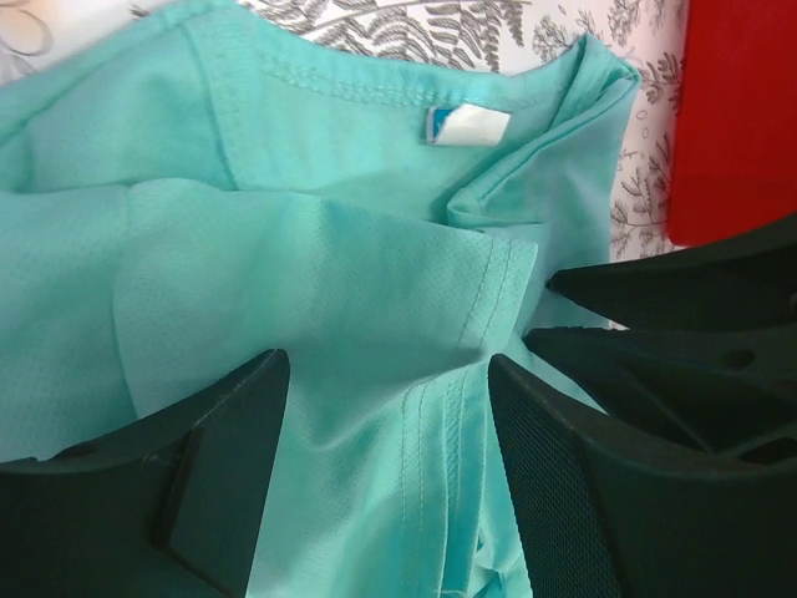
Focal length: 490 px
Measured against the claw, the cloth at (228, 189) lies left.
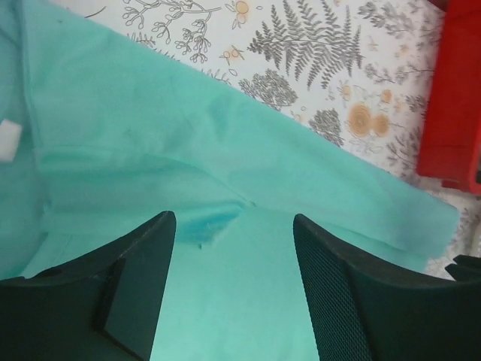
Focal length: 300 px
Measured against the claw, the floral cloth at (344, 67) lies right.
